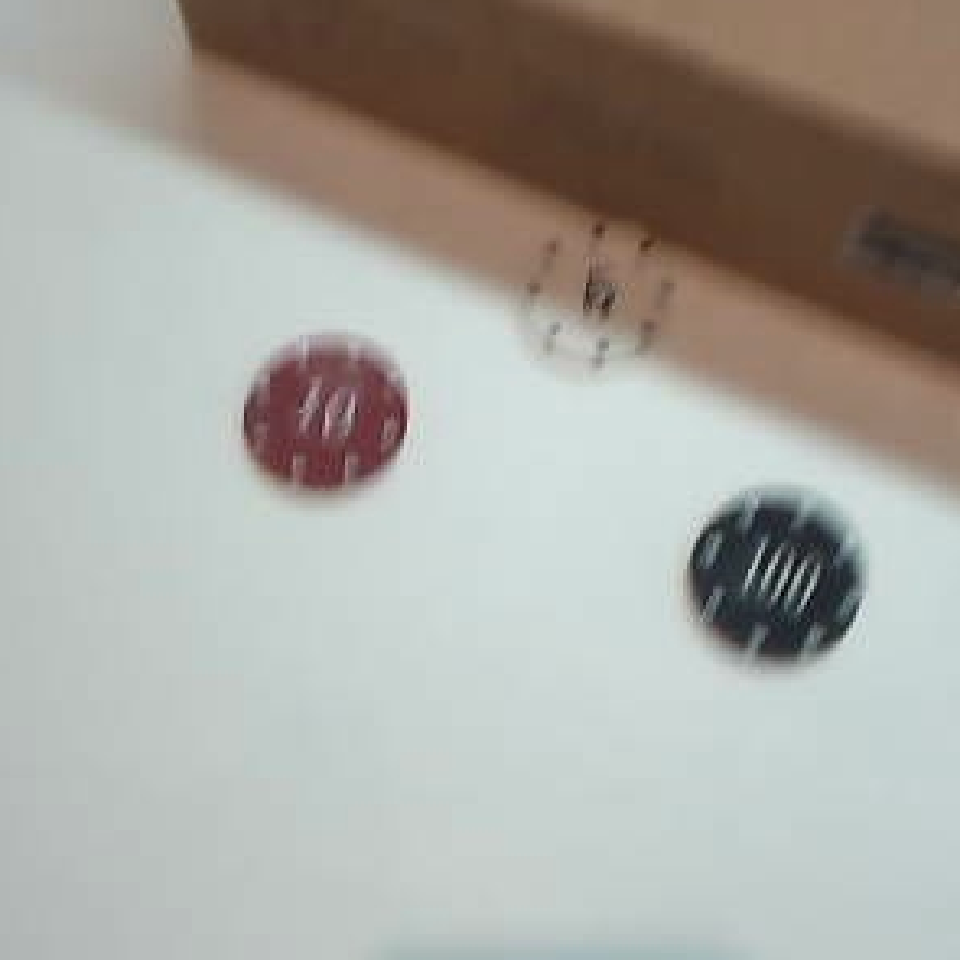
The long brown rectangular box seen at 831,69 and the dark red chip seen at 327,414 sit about 5 inches from each other.
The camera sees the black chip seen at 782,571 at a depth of 13 inches.
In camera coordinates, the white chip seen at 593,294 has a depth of 14 inches.
